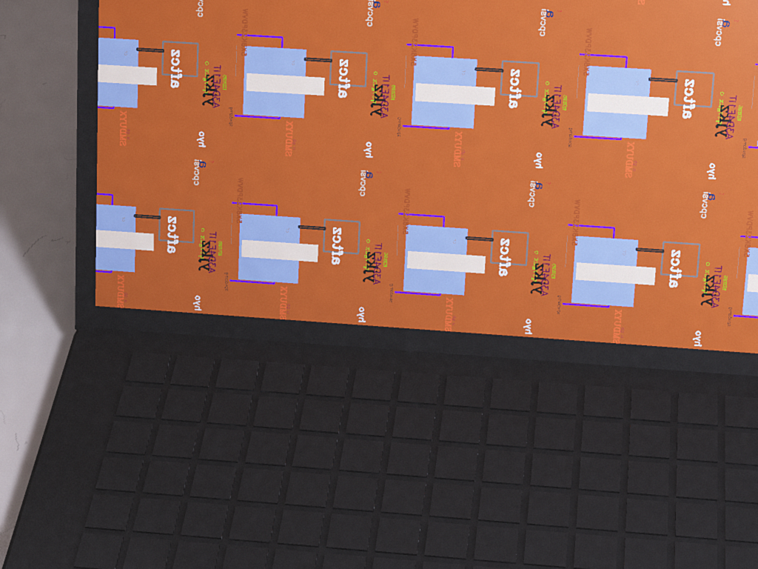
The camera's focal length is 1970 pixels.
the laptop at pixel (408, 289) camera distance: 824 millimeters
depth at the spot at (393, 118): 809 millimeters
nearer to lens (the spot at (34, 6) / the spot at (471, 155)): the spot at (471, 155)
measured depth of the spot at (165, 403): 812 millimeters
depth at the spot at (217, 8): 807 millimeters
